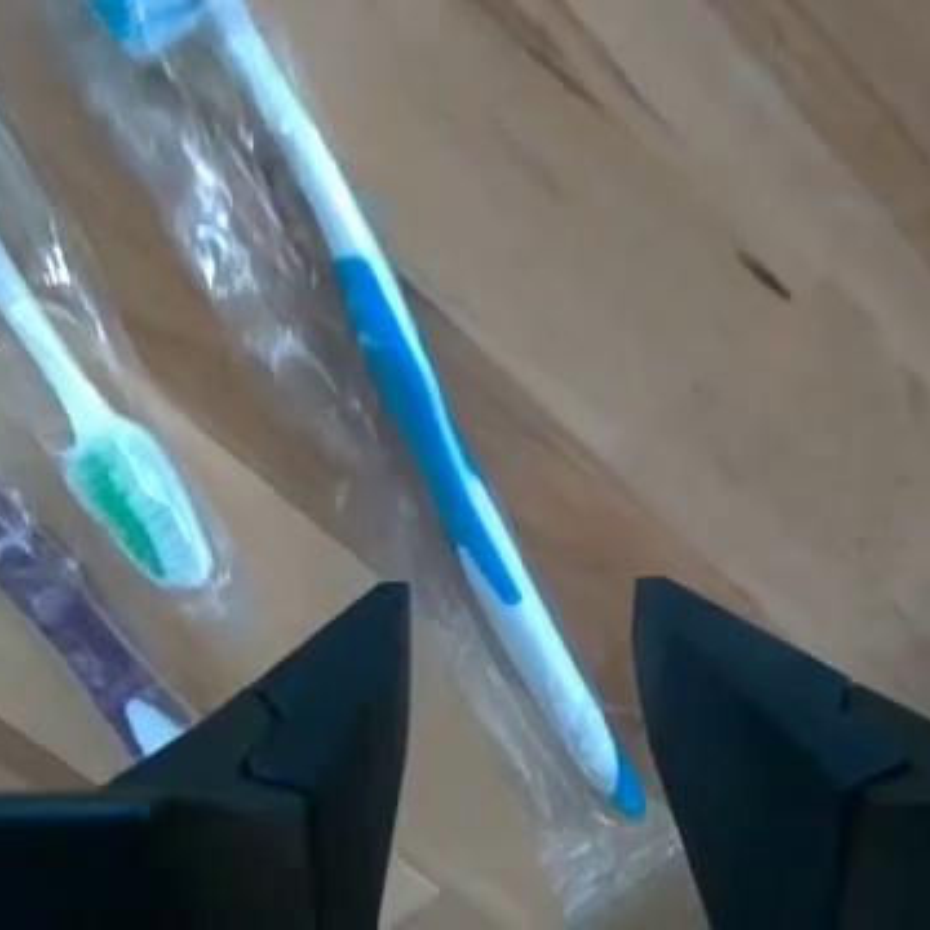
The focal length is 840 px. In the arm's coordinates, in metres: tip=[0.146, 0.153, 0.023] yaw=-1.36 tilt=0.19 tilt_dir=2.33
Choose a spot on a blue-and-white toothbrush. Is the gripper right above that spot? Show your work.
Blue-and-white toothbrush: at (453, 484)
Going straight down, the gripper lands at: (554, 482)
Offset right in the picture ~ -0.017 m
Offset up in the picture ~ 0.001 m
Picture right, in the arm's axes = (cos(yaw), sin(yaw)) = (cos(-1.36), sin(-1.36)) = (0.209, -0.978)
Picture up, in the arm's axes = (-sin(yaw), cos(yaw)) = (0.978, 0.209)
Move = offset right * picture right + offset up * picture up = -0.017 * (0.209, -0.978) + 0.001 * (0.978, 0.209) = (-0.003, 0.017) m
New position = tip + move = (0.146, 0.153) + (-0.003, 0.017) = (0.143, 0.170) m
Length of the move = sqrt((-0.003)**2 + 0.017**2) = 0.017 m
Lined up (within 0.02 m)? 0.017 < 0.02, so yes
